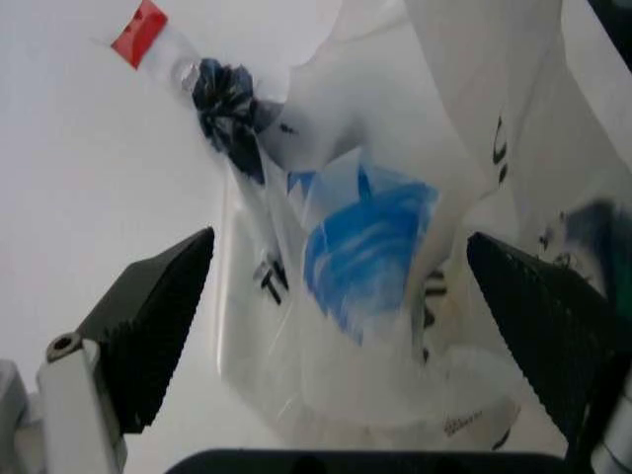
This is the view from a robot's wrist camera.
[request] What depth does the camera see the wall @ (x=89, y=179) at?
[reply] Around 0.275 metres.
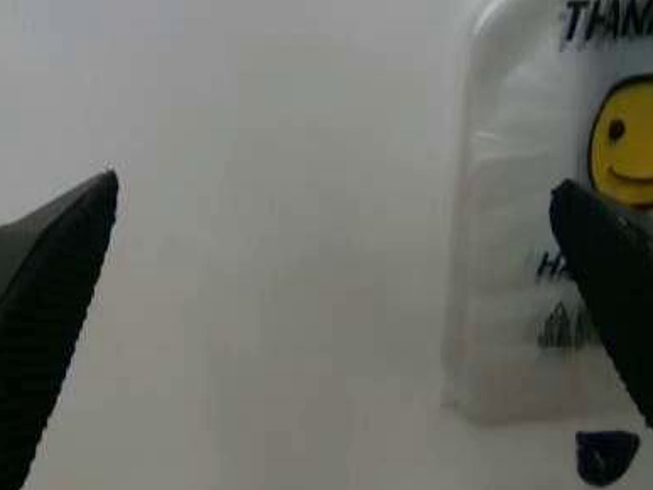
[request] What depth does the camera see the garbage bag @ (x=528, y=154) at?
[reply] Around 0.454 metres.
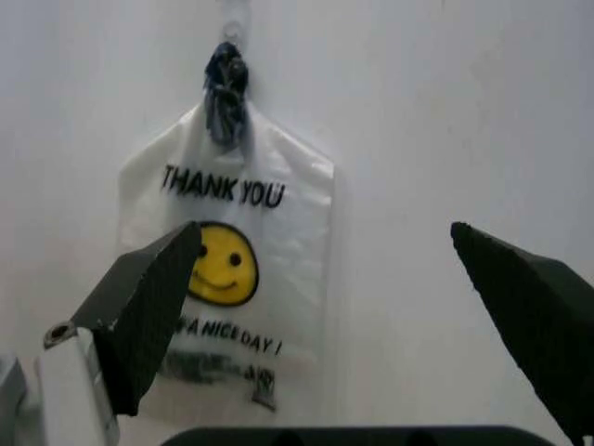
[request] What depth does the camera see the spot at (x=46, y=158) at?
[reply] Around 0.456 metres.
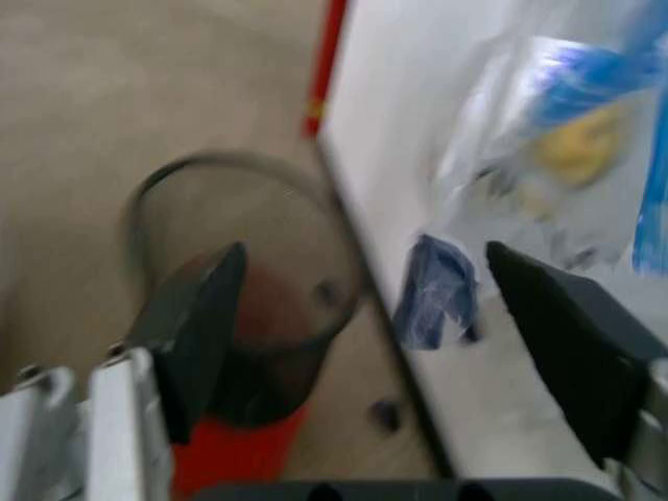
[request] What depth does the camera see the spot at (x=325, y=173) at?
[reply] Around 1.034 metres.
